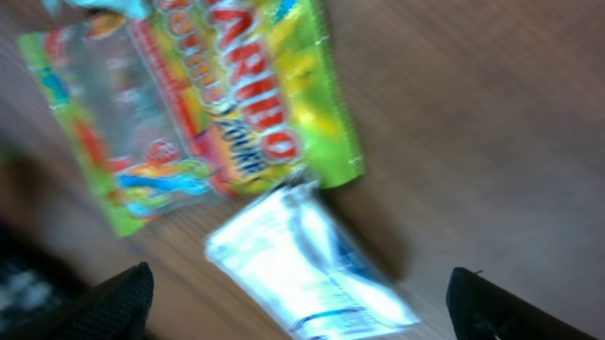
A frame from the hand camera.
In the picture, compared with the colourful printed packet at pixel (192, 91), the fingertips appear lower.
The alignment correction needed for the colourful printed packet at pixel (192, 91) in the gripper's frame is 5.8cm to the left and 4.1cm up.
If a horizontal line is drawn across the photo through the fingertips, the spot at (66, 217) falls above it.
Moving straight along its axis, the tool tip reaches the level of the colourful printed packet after 9.4cm.
